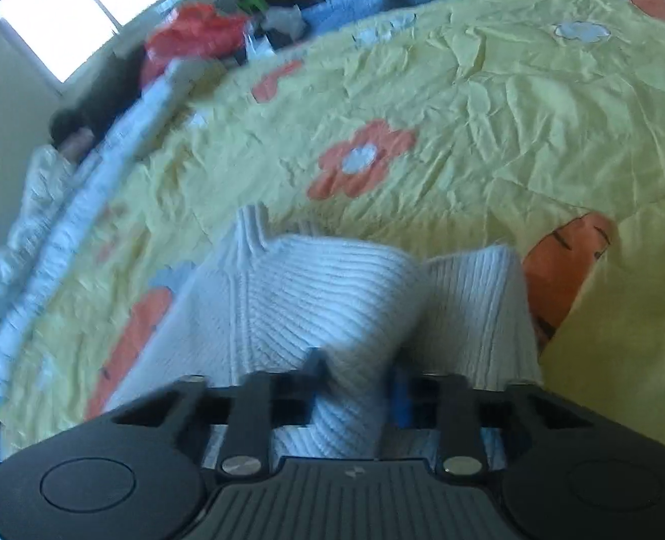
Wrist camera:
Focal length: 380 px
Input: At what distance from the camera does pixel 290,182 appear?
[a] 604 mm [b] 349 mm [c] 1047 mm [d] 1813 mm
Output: [b] 349 mm
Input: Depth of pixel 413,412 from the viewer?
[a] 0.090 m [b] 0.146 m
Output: [a] 0.090 m
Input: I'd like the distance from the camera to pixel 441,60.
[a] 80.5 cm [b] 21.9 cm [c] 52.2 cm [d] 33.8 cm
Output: [d] 33.8 cm
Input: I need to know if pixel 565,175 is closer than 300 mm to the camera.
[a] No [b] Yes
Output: [b] Yes
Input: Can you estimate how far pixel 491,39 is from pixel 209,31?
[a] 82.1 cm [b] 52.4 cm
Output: [a] 82.1 cm
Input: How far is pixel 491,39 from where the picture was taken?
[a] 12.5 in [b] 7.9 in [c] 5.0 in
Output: [a] 12.5 in
